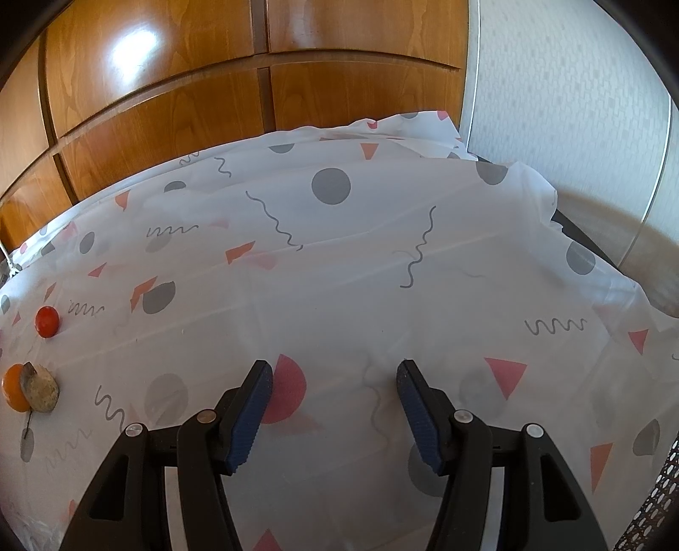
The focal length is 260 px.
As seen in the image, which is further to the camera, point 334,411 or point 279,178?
point 279,178

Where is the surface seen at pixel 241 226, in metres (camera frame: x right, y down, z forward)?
(-0.080, -0.060, 0.212)

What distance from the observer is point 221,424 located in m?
0.07

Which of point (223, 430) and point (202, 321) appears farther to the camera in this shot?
point (202, 321)

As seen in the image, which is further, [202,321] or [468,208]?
[468,208]

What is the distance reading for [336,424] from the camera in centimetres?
10.5

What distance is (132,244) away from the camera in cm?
20.9

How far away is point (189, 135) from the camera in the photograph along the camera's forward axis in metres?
0.30

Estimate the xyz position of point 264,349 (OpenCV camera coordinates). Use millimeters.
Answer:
(-36, 28, 132)

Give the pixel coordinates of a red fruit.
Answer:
(47, 321)

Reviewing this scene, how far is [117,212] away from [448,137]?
17.88 inches

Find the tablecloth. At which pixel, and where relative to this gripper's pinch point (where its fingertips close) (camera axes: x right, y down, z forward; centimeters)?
[382,254], offset (3.2, -6.5, 4.7)

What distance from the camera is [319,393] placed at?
0.377 ft

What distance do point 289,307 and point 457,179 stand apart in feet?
0.53

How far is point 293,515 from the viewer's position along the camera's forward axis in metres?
0.08

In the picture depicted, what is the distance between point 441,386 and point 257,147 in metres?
0.38

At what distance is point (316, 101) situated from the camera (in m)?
0.33

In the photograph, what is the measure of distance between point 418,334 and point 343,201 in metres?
0.12

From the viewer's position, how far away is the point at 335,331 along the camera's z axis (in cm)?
13.8
